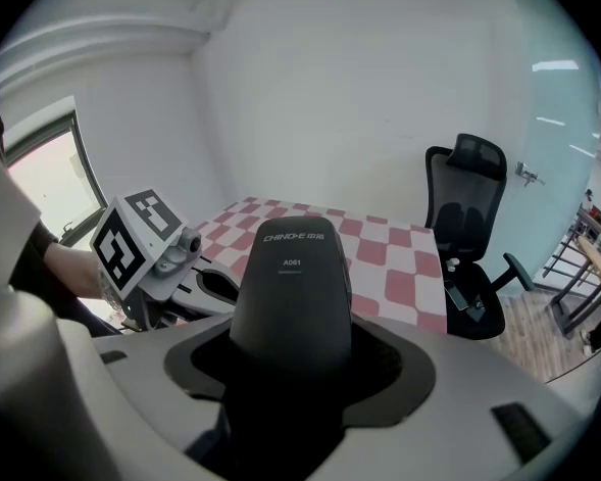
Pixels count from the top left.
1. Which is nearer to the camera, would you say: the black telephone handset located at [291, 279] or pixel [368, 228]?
black telephone handset located at [291, 279]
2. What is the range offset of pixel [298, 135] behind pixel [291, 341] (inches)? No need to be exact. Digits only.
33
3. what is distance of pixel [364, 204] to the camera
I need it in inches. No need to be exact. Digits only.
40
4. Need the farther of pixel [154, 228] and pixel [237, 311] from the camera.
pixel [154, 228]
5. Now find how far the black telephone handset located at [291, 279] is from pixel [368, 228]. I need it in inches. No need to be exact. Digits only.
17
